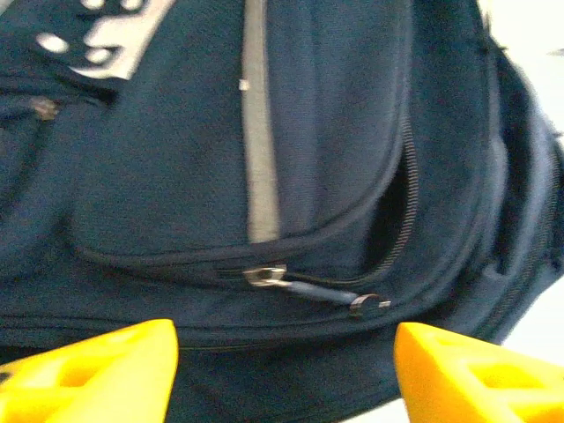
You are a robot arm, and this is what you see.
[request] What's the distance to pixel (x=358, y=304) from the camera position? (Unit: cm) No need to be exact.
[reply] 15
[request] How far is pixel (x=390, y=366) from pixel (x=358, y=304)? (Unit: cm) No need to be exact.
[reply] 4
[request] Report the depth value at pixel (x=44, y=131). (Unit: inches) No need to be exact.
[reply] 8
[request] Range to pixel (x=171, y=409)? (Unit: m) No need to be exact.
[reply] 0.16
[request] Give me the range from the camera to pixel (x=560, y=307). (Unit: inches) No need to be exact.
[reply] 8
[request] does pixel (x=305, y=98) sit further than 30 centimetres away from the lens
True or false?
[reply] False.
